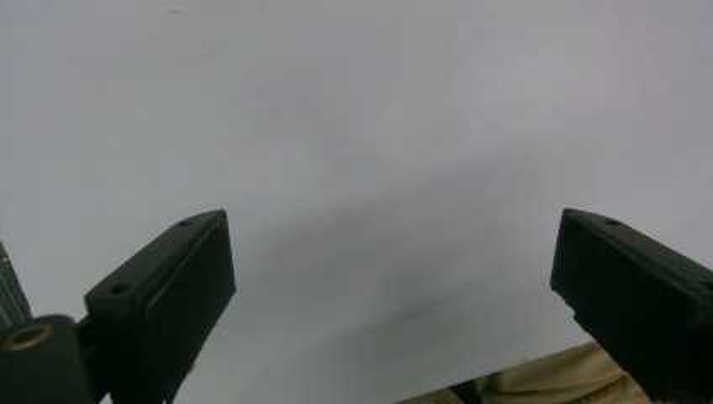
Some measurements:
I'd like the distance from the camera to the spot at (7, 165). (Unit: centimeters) 14.7
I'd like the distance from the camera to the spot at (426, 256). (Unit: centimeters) 16.8
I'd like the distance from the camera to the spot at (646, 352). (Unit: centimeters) 6.8
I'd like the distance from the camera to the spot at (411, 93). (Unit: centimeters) 15.6
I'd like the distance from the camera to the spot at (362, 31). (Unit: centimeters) 15.1
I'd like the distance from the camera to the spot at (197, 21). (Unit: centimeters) 14.5
